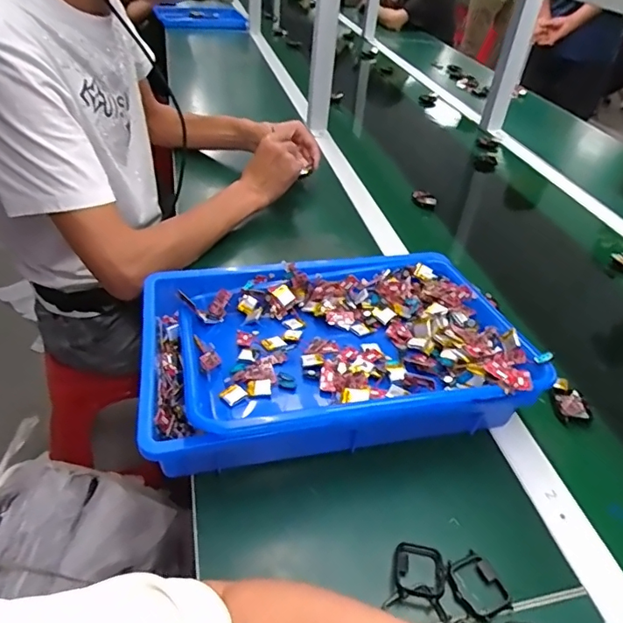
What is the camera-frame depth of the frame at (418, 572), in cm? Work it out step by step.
Edges: (419, 545), (419, 597)
Actual span across the line of sight: about 4.1 cm
Span in pixels = 597 - 545 = 52 px
Focal length: about 510 px
Distance = focal length * actual span / span in pixels = 510 * 4.1 / 52 = 40.2 cm
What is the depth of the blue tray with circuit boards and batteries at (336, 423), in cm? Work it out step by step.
Edges: (138, 405), (553, 365)
Actual span across the line of sight: about 43.7 cm
Span in pixels = sqrt((553 - 138)^2 + (405 - 365)^2) = 417 px
Distance = focal length * actual span / span in pixels = 510 * 43.7 / 417 = 53.4 cm
